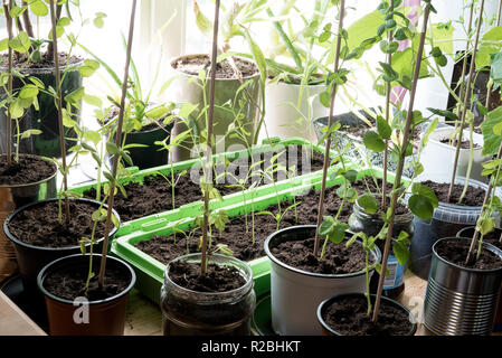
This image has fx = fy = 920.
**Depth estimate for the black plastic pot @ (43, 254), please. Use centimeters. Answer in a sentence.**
The camera is separated from the black plastic pot @ (43, 254) by 101.8 centimeters.

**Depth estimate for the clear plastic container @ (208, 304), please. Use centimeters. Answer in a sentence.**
The camera is separated from the clear plastic container @ (208, 304) by 92.7 centimeters.

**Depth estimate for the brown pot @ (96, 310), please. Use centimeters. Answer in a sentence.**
The camera is separated from the brown pot @ (96, 310) by 93.1 centimeters.

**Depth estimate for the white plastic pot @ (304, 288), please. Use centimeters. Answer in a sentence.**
The camera is separated from the white plastic pot @ (304, 288) by 99.7 centimeters.

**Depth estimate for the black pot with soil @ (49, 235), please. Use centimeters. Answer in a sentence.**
The camera is separated from the black pot with soil @ (49, 235) by 105.4 centimeters.

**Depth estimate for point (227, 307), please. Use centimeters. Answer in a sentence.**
The camera is separated from point (227, 307) by 93.3 centimeters.

